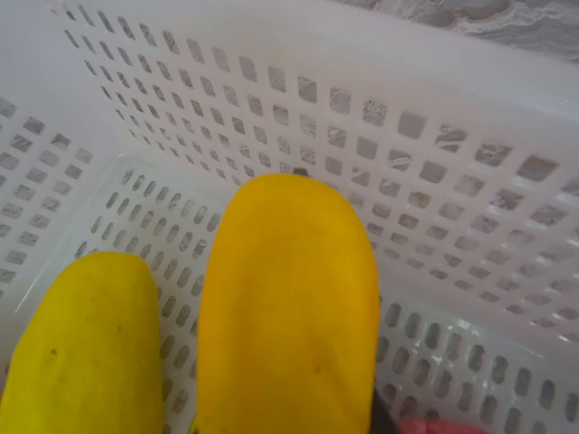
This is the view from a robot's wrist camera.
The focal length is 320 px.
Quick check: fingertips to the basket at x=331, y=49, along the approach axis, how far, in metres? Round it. Estimated 0.03 m.
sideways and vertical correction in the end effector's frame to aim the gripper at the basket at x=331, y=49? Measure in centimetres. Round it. Shift 1 cm right and 8 cm up.
